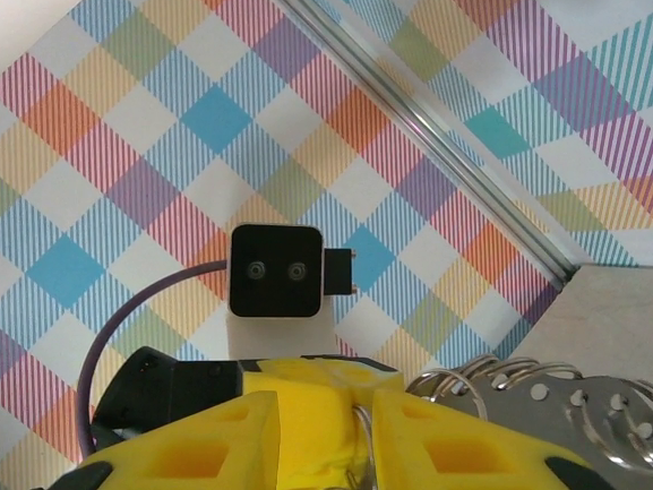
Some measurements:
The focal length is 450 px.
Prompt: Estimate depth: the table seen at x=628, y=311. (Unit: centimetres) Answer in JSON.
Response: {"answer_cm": 63.8}

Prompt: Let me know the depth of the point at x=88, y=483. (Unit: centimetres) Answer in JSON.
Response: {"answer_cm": 5.9}

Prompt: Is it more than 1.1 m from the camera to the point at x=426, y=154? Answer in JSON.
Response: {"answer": false}

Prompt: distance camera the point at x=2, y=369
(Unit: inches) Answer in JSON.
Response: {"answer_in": 26.9}

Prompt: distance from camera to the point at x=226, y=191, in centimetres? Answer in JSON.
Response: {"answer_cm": 75.1}

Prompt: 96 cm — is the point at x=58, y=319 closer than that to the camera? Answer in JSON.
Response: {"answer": true}

